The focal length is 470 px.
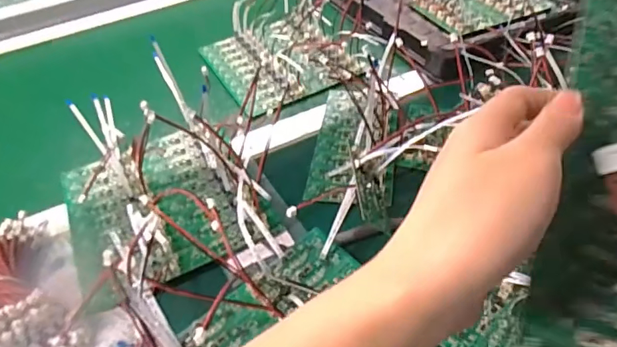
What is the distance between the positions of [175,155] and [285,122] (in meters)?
0.128

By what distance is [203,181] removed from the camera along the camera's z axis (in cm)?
47.5

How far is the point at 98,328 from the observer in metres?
0.366

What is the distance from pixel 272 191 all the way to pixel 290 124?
0.348ft

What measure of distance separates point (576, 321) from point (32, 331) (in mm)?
341

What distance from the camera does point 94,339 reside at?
14.15 inches

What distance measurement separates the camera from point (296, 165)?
1.605ft

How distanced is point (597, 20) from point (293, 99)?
386 millimetres

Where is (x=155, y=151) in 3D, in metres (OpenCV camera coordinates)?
(-0.166, -0.024, 0.512)

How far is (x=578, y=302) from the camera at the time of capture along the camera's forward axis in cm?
17.9

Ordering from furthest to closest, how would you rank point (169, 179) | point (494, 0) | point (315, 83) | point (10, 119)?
1. point (10, 119)
2. point (494, 0)
3. point (315, 83)
4. point (169, 179)

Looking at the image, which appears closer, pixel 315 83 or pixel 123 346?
pixel 123 346

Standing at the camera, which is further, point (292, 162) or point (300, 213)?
point (292, 162)

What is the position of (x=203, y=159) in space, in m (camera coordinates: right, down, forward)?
(-0.112, -0.015, 0.501)

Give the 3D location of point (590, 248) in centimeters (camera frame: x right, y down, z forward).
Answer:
(11.2, 3.0, 18.5)

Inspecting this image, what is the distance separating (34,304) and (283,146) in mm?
267

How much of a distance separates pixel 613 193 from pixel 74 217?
1.436ft

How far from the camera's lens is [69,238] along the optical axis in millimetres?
442

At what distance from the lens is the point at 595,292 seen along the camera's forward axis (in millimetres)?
181

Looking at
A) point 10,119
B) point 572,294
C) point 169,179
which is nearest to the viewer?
point 572,294

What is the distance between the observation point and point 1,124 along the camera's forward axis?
1.010m

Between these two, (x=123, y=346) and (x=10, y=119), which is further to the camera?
(x=10, y=119)

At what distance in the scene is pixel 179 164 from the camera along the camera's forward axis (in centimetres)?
50.1
